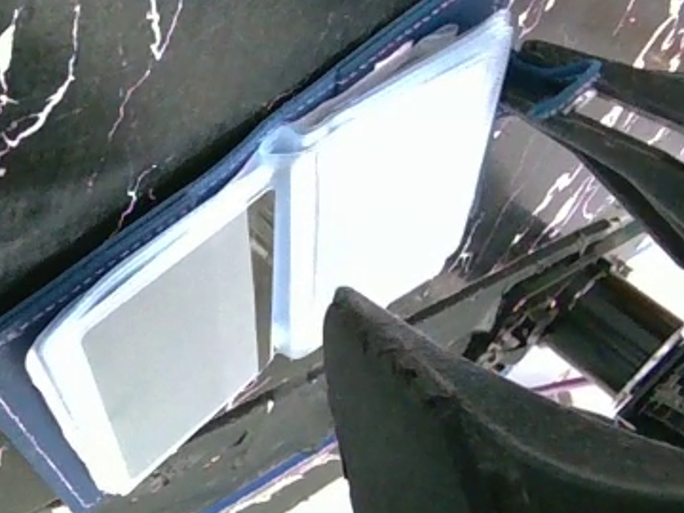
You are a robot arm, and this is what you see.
Estimate the real-world distance between the spot at (x=18, y=232) and the spot at (x=196, y=346).
Answer: 69 millimetres
What's the depth to the spot at (x=18, y=232)?
Answer: 141 millimetres
What's the z-distance of the spot at (x=496, y=477) from the camera?
Answer: 81 millimetres
